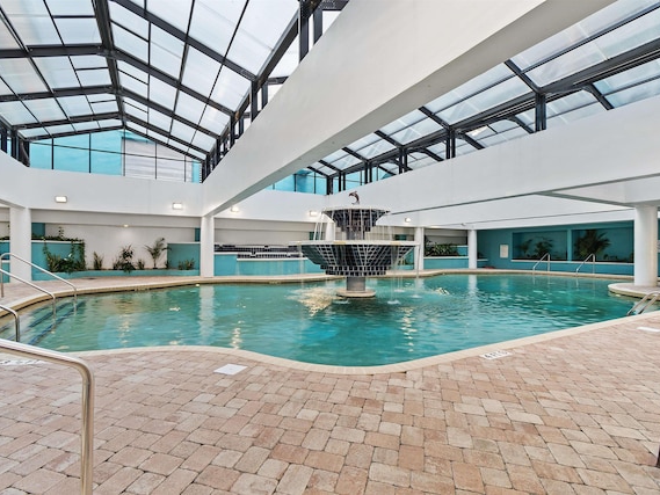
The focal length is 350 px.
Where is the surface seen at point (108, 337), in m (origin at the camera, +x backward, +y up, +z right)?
(-5.62, -1.48, -3.62)

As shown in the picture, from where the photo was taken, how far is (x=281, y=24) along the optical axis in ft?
21.1

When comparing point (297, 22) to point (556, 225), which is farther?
point (556, 225)

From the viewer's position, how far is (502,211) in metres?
17.1

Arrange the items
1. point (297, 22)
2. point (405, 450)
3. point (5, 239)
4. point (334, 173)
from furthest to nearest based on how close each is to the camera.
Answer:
point (334, 173)
point (5, 239)
point (297, 22)
point (405, 450)

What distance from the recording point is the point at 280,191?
54.9 ft

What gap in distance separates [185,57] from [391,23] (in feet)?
22.3

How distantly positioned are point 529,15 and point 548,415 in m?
2.93

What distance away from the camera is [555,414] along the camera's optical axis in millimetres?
2807

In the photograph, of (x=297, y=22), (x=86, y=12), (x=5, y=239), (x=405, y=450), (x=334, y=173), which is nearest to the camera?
(x=405, y=450)

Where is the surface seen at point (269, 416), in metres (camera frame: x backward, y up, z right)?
(-2.65, -1.29, -0.46)

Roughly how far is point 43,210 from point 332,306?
38.6 feet

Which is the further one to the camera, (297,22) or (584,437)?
(297,22)

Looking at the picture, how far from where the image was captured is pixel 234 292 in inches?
435

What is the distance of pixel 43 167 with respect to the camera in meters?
12.8

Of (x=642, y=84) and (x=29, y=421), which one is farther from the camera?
(x=642, y=84)

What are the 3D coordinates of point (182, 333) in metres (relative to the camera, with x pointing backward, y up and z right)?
(-6.06, -1.50, -2.58)

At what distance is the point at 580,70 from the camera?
7968mm

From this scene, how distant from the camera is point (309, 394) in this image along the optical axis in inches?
121

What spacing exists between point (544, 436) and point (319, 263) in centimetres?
771

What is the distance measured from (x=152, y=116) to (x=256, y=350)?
11.5 m

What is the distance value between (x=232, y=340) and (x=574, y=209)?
1528 centimetres

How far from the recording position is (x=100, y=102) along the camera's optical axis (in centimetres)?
1194
